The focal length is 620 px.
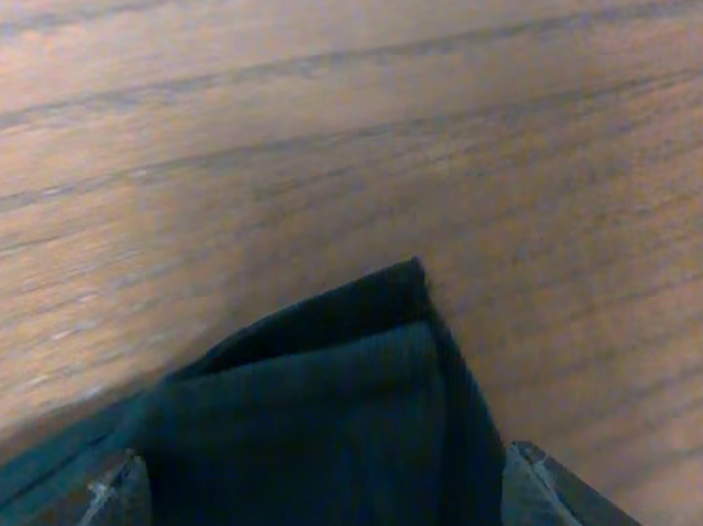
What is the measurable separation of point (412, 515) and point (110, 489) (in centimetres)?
5.1

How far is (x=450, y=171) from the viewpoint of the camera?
4.52 inches

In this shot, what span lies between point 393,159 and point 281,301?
0.110 ft

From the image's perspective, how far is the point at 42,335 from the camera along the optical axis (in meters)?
0.12

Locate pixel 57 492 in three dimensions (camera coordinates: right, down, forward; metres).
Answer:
(-0.052, 0.041, 0.105)

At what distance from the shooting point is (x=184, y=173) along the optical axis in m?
0.12

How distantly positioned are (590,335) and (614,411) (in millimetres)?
13

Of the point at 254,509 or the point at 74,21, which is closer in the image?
the point at 254,509

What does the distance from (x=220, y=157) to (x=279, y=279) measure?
2.7cm

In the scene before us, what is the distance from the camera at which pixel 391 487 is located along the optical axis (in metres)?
0.10

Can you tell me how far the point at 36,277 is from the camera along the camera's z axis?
117 millimetres

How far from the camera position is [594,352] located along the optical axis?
10.8 cm

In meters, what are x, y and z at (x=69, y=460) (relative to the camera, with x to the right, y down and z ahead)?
(-0.051, 0.036, 0.108)

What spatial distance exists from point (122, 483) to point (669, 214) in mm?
100

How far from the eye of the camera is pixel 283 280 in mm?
113

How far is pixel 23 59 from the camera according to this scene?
124 millimetres

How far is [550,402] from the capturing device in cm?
10.7

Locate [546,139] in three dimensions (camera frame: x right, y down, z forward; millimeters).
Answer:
(36, -23, 115)

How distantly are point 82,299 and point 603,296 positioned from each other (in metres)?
0.10
